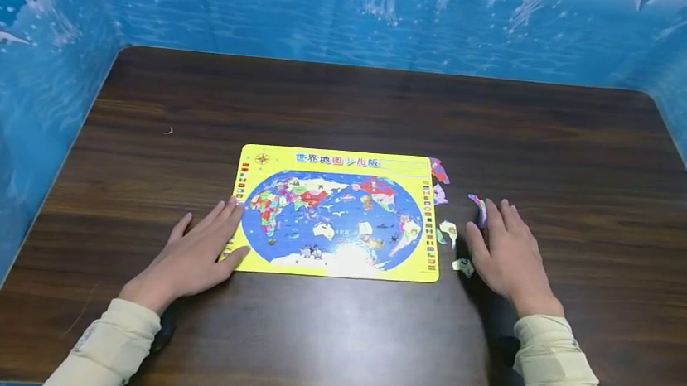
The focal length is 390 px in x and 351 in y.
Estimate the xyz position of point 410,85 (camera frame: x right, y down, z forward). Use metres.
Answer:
(0.126, -0.224, 0.734)

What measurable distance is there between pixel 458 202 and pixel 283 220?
266 mm

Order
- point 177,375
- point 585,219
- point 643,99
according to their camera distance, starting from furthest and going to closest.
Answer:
1. point 643,99
2. point 585,219
3. point 177,375

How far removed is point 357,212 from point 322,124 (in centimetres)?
20.1

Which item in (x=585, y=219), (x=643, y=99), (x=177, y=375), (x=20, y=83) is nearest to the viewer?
(x=177, y=375)

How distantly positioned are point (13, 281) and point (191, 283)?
10.21 inches

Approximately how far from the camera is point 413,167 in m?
0.616

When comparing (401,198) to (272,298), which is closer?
(272,298)

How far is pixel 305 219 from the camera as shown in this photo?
1.840 feet

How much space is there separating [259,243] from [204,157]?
183 mm

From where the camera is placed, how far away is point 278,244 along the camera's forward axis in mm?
536

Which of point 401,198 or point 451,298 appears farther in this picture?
point 401,198

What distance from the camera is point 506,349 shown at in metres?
0.500

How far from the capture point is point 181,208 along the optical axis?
21.77 inches

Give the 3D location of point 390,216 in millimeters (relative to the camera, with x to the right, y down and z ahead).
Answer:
(69, 37, 574)

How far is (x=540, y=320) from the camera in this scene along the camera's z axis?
16.46 inches

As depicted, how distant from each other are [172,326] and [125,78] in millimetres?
488

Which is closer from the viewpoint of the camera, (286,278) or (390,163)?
(286,278)

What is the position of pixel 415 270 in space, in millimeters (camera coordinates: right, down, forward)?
(97, 116, 533)

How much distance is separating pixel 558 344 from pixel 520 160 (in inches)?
14.14

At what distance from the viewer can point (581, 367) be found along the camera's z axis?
386 millimetres

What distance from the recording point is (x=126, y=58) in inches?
27.83

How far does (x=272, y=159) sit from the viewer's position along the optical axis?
60.4 cm
